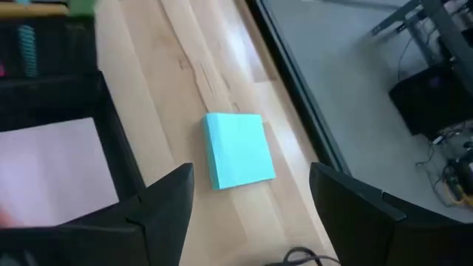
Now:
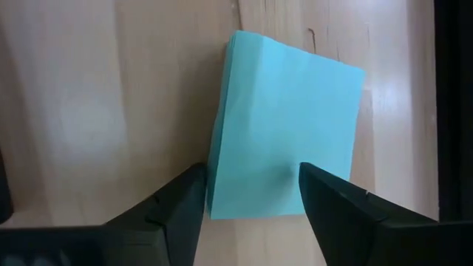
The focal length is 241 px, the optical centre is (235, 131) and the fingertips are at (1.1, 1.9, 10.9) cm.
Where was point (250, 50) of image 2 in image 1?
[214, 120]
